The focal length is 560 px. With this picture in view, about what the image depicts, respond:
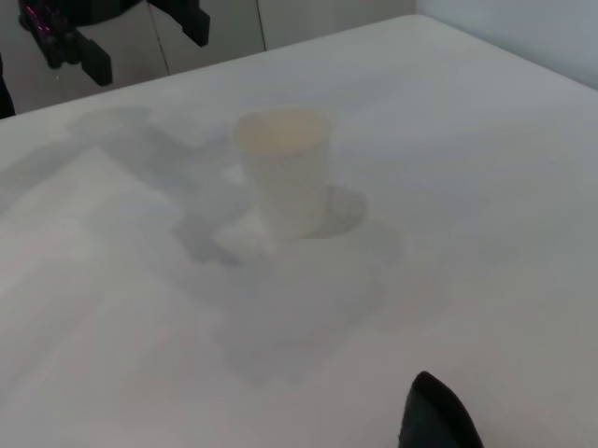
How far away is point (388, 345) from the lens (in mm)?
336

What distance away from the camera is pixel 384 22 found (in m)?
0.782

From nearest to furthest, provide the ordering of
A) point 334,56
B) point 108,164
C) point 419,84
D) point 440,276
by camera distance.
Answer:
point 440,276
point 108,164
point 419,84
point 334,56

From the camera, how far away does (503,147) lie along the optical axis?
19.59 inches

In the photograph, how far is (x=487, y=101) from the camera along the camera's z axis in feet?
1.862

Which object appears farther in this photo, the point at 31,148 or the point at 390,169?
the point at 31,148

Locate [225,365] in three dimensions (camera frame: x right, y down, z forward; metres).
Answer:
(-0.047, 0.083, 0.336)

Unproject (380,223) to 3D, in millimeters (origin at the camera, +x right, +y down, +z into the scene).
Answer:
(57, -1, 429)

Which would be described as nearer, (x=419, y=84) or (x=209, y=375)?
(x=209, y=375)

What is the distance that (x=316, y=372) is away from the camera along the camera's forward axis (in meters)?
0.325

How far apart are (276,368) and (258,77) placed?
0.429m

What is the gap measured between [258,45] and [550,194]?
161.3cm

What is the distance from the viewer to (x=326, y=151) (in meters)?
0.388

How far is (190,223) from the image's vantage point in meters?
0.452

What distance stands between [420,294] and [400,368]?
6.1 cm

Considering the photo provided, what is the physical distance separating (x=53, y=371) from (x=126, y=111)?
14.24 inches

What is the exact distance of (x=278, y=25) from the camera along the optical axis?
1.739 metres

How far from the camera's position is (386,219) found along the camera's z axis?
0.432 meters

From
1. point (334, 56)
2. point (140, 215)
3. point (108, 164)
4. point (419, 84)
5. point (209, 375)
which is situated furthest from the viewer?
point (334, 56)

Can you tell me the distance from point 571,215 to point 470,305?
0.123 meters

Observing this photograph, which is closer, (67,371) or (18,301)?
(67,371)

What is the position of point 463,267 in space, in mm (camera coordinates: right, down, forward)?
(107, 28, 383)

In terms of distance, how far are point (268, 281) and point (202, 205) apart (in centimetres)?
11.5
